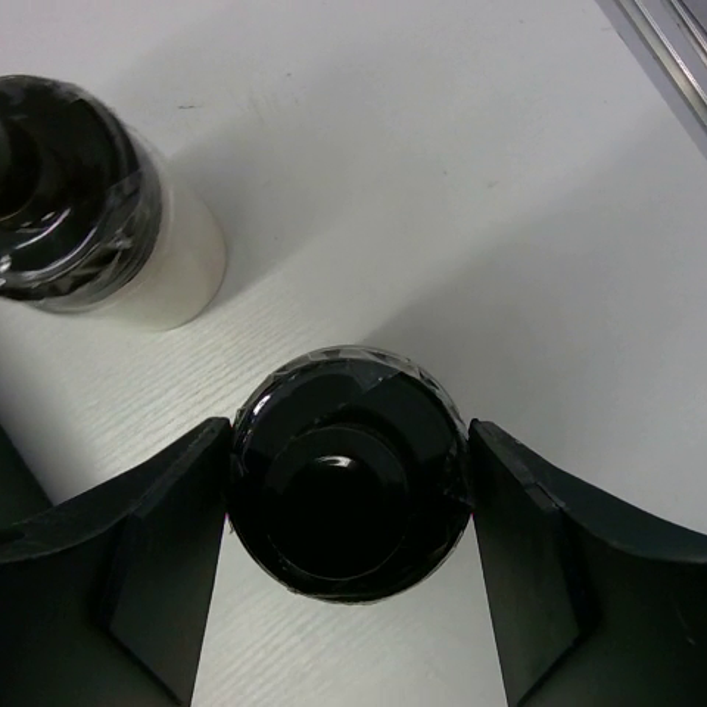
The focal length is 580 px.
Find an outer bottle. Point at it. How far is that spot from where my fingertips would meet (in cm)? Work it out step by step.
Where the fingertips would meet: pixel (348, 432), depth ≈ 14.9 cm
Outer bottle: pixel (44, 202), depth ≈ 13.4 cm
Forward = object depth - fingertip depth = 13.4 - 14.9 = -1.5 cm
Right of the fingertips ≈ -7.1 cm
Down from the fingertips ≈ -5.5 cm
Straight-line distance = √(forward² + right² + down²) = √((-1.5)² + (-7.1)² + (-5.5)²) = 9.1 cm
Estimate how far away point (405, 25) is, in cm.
25.6
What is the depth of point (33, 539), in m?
0.073
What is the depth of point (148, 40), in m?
0.254
